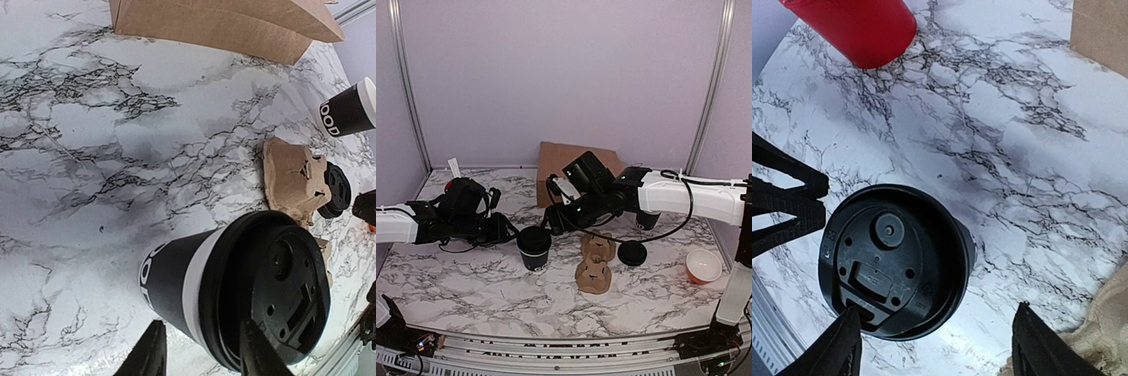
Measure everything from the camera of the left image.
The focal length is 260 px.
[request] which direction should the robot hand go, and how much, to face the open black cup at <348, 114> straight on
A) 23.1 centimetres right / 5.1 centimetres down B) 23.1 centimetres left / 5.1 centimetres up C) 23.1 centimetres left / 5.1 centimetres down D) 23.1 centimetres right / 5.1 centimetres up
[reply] D)
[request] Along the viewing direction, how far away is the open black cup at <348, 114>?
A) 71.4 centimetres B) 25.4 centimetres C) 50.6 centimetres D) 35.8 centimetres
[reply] D)
